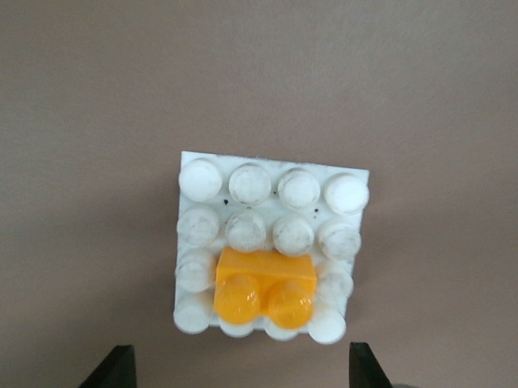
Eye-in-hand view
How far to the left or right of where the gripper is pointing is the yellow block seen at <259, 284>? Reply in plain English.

The side offset from the fingertips to the yellow block seen at <259, 284> works out to 0.006 m to the right.

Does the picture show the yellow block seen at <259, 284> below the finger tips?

No.

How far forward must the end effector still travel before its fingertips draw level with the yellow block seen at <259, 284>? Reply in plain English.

Measured along the approach axis, the fingertips are short of the yellow block seen at <259, 284> by 0.048 m.

